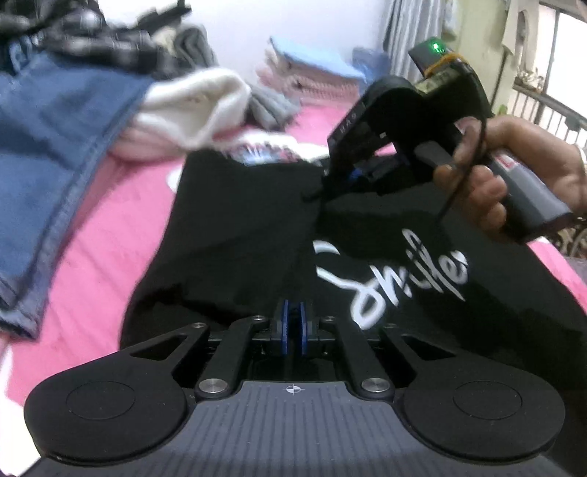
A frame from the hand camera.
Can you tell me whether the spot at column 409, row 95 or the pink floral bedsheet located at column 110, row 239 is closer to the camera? the spot at column 409, row 95
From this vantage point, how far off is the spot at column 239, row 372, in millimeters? 67 millimeters
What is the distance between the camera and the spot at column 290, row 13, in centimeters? 117.7 centimeters
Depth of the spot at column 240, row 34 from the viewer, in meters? 1.186 meters
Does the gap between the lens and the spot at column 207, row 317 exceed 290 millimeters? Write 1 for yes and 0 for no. 0
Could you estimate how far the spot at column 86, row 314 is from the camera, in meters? 0.146 meters
